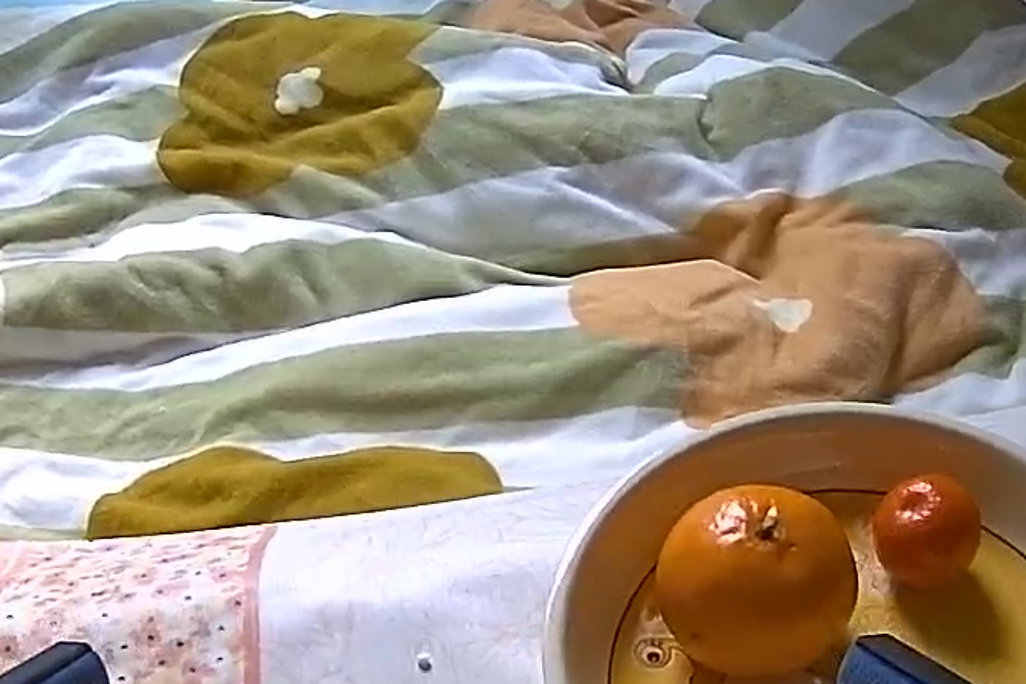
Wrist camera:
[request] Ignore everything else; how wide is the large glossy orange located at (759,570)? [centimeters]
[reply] ~6.2 cm.
